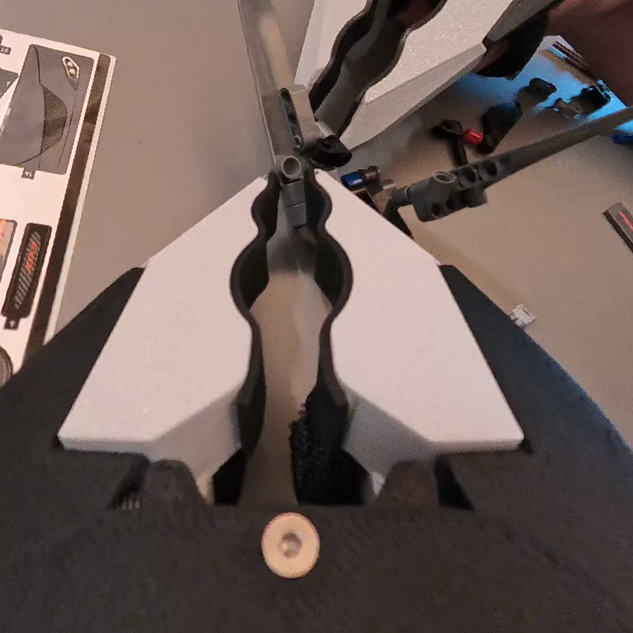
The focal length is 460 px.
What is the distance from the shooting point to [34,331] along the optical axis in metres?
0.140

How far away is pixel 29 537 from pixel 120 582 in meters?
0.015

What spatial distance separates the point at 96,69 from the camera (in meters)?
0.165

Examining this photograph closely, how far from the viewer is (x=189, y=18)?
0.619ft

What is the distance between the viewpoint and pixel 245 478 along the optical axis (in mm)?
156

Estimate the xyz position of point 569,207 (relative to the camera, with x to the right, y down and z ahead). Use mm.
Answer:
(138, -63, 253)

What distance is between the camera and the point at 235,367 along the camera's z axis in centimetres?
7.6

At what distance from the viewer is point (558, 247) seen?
24.1cm

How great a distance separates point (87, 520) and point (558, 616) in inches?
1.92

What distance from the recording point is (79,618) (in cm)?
5.0

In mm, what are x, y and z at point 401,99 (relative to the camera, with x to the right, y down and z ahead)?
(30, -78, 153)

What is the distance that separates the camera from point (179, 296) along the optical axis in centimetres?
8.7

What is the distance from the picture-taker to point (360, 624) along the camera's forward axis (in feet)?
0.167

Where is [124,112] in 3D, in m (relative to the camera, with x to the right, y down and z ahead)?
(-0.077, -0.082, 0.166)
